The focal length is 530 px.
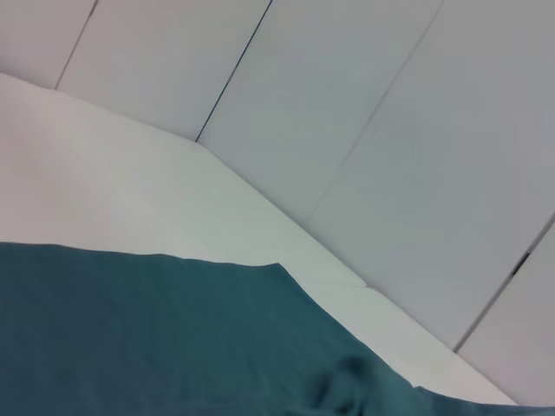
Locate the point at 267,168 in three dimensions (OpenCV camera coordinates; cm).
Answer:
(-1.0, -9.8, 119.2)

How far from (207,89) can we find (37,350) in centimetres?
98.3

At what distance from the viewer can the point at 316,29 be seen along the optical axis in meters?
1.150

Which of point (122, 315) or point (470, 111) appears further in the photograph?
point (470, 111)

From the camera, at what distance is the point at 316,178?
1.110 meters

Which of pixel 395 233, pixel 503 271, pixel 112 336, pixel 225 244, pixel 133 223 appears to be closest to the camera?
pixel 112 336

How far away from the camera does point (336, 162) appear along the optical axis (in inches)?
42.70

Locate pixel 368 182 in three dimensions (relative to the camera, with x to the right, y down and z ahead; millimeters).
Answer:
(190, -57, 1032)

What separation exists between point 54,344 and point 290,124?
0.875 meters

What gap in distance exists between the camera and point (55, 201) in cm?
57.6

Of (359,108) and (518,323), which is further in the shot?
(359,108)

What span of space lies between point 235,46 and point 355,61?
0.306 m

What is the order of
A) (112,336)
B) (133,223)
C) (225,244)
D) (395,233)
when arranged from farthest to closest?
(395,233), (225,244), (133,223), (112,336)

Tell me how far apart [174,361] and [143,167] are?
1.671 feet

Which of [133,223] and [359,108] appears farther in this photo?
[359,108]

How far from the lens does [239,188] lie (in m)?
1.121

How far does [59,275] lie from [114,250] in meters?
0.102

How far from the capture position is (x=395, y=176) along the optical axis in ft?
3.278

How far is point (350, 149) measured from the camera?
1.068m

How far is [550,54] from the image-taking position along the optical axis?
856mm

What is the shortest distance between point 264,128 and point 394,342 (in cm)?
61.2

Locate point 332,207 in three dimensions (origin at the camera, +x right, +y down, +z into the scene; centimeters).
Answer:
(12.4, -0.9, 107.7)

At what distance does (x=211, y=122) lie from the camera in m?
1.307
